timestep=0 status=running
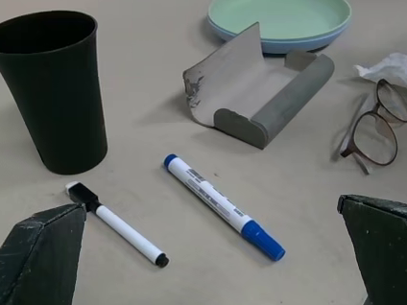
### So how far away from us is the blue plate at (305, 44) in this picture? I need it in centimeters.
46.6

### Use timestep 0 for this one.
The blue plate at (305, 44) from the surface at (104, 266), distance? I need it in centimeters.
35.6

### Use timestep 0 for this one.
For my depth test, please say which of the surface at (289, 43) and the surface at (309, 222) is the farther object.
surface at (289, 43)

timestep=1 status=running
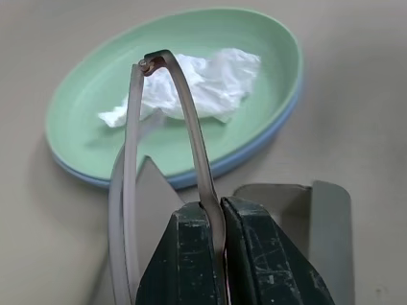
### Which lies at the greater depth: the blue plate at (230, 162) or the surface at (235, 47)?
surface at (235, 47)

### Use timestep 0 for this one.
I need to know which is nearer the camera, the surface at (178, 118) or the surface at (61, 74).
surface at (61, 74)

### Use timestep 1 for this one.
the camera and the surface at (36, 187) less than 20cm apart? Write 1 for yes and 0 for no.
0

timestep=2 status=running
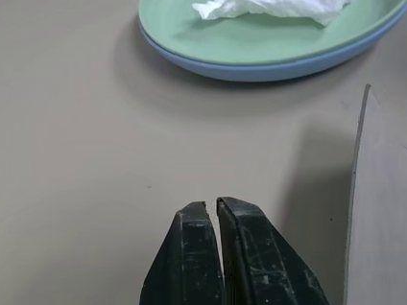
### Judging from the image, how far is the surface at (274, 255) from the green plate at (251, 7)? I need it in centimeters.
23.3

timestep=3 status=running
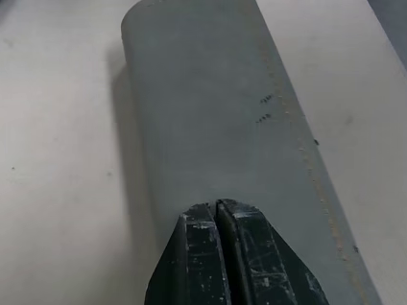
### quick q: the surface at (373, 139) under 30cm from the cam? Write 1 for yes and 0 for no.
1

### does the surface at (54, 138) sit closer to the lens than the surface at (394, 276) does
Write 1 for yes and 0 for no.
0

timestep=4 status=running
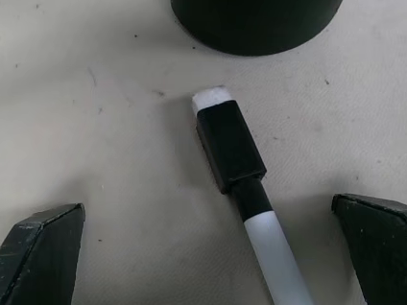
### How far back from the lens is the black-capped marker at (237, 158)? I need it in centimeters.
10.5

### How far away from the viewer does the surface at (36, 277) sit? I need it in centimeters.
6.7

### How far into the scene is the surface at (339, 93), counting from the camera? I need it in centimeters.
12.3

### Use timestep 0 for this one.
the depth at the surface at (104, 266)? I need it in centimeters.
24.2

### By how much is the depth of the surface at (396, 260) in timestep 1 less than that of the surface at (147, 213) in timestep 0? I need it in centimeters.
10.7

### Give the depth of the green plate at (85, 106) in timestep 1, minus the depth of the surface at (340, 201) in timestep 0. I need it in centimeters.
19.7

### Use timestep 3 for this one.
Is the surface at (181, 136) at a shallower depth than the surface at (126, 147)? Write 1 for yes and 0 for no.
1

